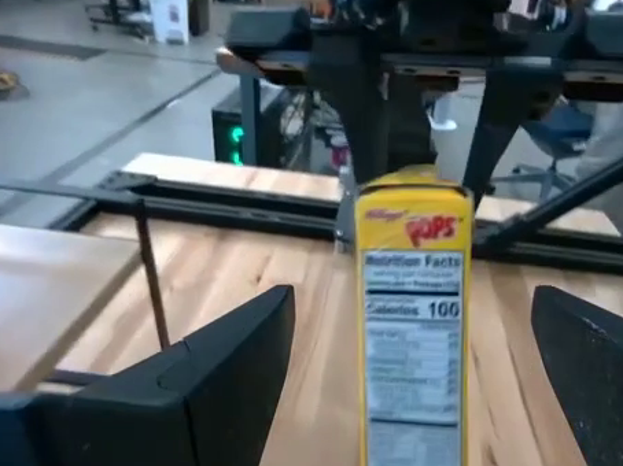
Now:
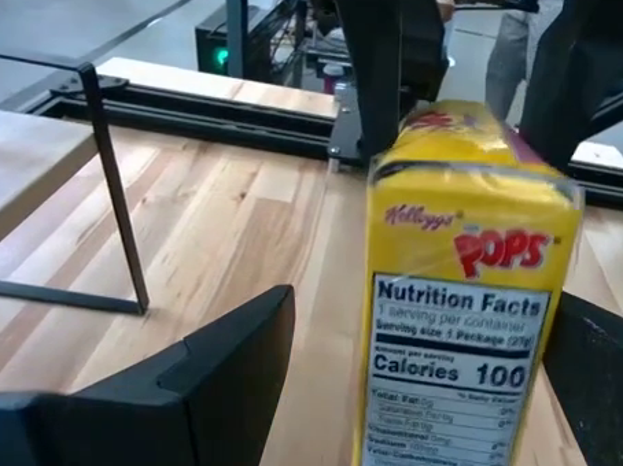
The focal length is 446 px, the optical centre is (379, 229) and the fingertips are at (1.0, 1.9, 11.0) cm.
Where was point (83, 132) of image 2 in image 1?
[131, 248]
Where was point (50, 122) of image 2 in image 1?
[104, 241]
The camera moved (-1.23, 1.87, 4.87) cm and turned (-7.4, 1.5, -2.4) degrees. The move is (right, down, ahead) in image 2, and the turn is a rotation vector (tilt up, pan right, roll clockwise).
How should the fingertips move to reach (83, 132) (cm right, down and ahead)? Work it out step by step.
Same point in image 1: (131, 248)
Lens distortion: small
With the camera's turn undone = (131, 248) rotated by (7.4, -1.5, 2.4) degrees = (115, 179)
Disparity in y = 179 - 132 = 47 px
Pixels from centre = 179 - 229 = -50 px
Depth = (focal length · move down - pixels from centre · move ahead) / disparity = (446 · 1.87 - (-50) · 4.87) / 47 = (834.02 - (-243.5)) / 47 = 1077.52 / 47 = 22.9 cm
Right of the camera ≈ -15.4 cm
Down from the camera ≈ -5.1 cm
From the fingertips = (right, down, depth) - fingertips = (-15.4, -5.1, 22.9) - (1.0, 1.9, 11.0) = (-16.4, -7.0, 11.9) cm
Would closing now pinch that exact spot? no
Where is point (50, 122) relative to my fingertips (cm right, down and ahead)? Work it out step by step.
Same point in image 1: (104, 241)
Lens distortion: small
With the camera's turn undone = (104, 241) rotated by (7.4, -1.5, 2.4) degrees = (87, 171)
Disparity in y = 171 - 122 = 49 px
Pixels from centre = 171 - 229 = -58 px
Depth = (focal length · move down - pixels from centre · move ahead) / disparity = (446 · 1.87 - (-58) · 4.87) / 49 = (834.02 - (-282.46)) / 49 = 1116.48 / 49 = 22.8 cm
Right of the camera ≈ -17.0 cm
Down from the camera ≈ -5.6 cm
From the fingertips = (right, down, depth) - fingertips = (-17.0, -5.6, 22.8) - (1.0, 1.9, 11.0) = (-18.0, -7.5, 11.8) cm
Would closing now pinch that exact spot? no
